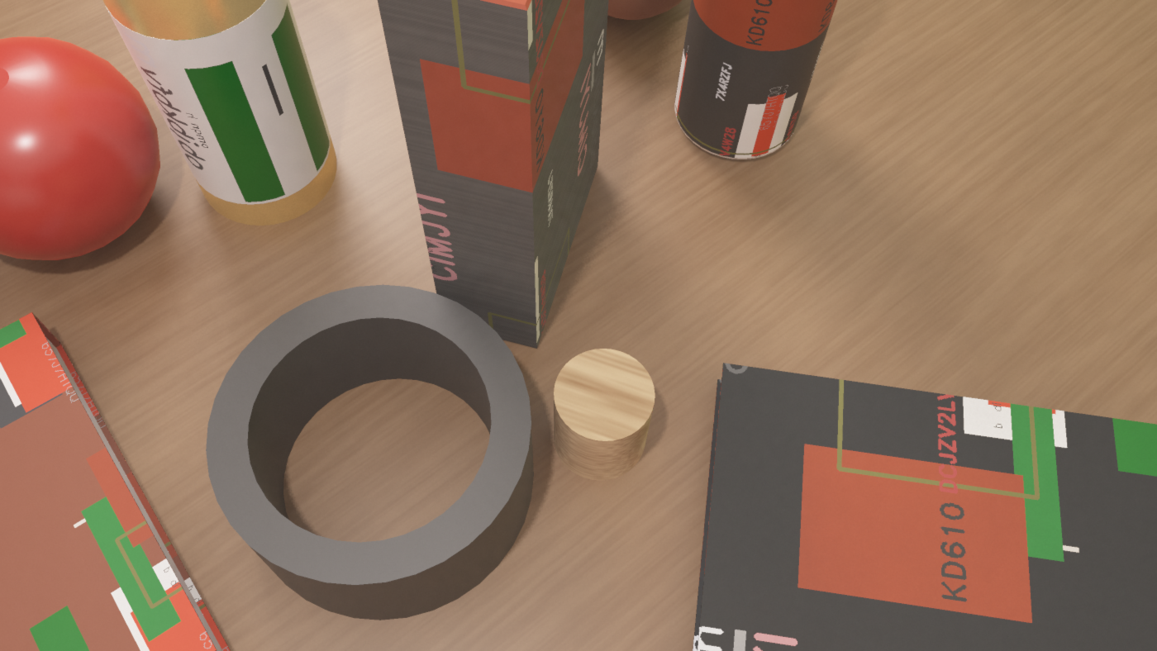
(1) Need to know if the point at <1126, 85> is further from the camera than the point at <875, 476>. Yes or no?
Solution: yes
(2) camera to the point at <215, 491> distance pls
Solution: 30.8cm
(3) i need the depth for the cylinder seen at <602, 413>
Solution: 33.4cm
